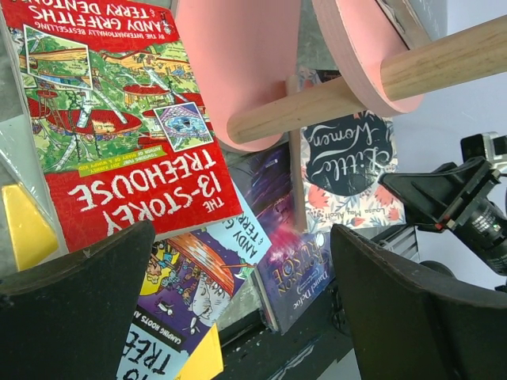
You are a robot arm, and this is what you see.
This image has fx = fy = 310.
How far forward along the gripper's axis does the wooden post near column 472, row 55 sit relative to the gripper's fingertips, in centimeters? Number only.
8.6
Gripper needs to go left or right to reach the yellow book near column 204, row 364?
left
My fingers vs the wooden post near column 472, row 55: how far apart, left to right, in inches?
5.0 to the right
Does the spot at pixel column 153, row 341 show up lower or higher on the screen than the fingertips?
lower
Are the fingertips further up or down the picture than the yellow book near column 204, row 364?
up
